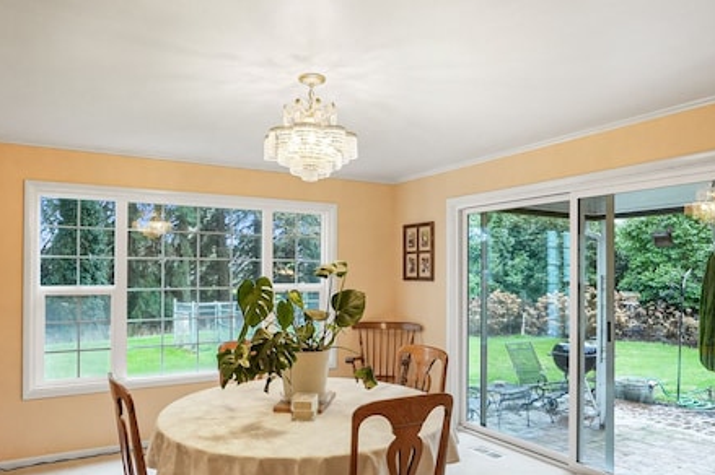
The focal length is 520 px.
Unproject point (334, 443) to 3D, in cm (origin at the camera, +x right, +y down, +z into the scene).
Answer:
(-9, 82, 201)

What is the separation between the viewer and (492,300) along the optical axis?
182 inches

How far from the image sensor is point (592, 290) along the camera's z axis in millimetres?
3732

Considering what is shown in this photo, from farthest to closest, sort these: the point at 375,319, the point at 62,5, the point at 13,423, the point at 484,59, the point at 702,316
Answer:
the point at 375,319, the point at 13,423, the point at 702,316, the point at 484,59, the point at 62,5

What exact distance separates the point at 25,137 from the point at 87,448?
93.3 inches

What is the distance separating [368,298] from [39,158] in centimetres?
312

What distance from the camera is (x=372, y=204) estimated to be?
17.8ft

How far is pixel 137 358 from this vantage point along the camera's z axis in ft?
13.9

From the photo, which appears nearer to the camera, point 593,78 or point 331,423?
point 331,423

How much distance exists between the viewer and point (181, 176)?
4487 mm

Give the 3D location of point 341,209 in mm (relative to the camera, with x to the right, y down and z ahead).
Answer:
(-163, -272, 5250)

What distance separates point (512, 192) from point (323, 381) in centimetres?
248

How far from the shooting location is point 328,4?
200 cm

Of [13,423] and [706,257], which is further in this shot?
[13,423]

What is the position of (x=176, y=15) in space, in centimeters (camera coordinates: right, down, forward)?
(-70, -85, 209)

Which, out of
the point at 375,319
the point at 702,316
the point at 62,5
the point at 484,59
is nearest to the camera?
the point at 62,5

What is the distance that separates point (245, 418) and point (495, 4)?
1998 millimetres

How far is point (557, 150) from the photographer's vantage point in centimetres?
390

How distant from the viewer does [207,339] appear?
15.0ft

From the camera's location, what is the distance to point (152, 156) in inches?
171

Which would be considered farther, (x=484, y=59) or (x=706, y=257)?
(x=706, y=257)

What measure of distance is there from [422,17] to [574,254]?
2.41 metres

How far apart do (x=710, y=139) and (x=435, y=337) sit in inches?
107
